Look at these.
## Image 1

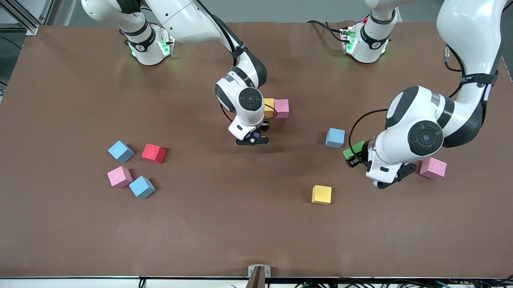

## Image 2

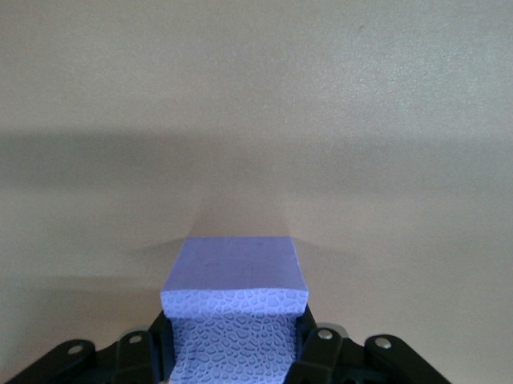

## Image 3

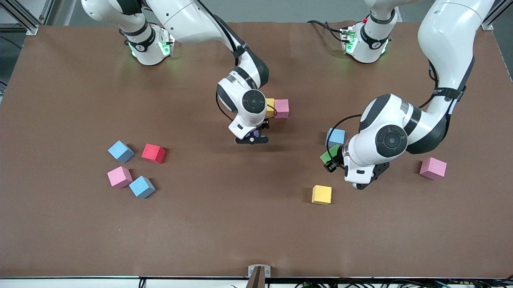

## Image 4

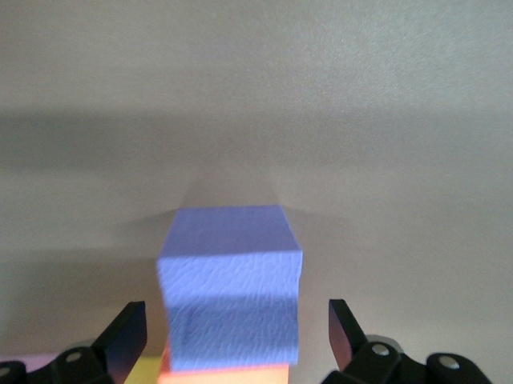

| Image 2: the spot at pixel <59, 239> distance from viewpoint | 0.18 m. |
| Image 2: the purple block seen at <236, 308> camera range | 0.12 m. |
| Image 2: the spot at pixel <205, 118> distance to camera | 0.16 m. |
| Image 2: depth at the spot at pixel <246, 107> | 0.16 m. |
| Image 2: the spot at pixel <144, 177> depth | 0.17 m. |
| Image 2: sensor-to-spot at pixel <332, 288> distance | 0.19 m. |
